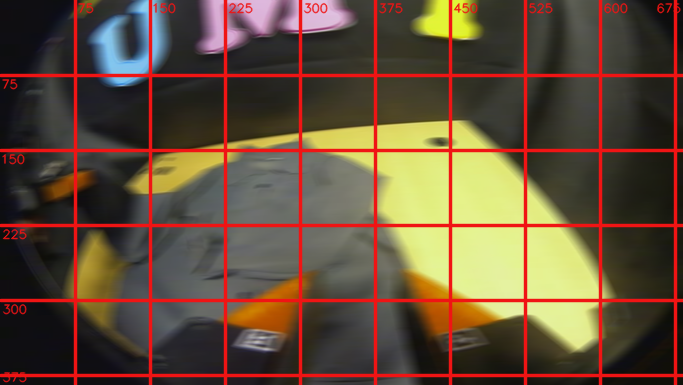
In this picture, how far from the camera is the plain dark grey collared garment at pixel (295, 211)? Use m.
roughly 0.392 m
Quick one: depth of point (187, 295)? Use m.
roughly 0.270 m
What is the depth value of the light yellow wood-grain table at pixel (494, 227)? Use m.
roughly 0.303 m
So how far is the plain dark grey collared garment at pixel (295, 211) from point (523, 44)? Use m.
roughly 0.763 m
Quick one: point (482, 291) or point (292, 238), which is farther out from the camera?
point (292, 238)
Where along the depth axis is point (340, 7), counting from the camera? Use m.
roughly 0.355 m
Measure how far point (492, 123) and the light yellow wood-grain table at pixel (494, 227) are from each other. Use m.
roughly 0.481 m
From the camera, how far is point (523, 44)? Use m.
roughly 0.381 m
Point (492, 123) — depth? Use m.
roughly 0.594 m
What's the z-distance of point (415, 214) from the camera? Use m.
roughly 0.360 m
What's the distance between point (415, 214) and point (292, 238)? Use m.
roughly 0.191 m
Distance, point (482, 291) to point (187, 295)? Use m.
roughly 0.407 m
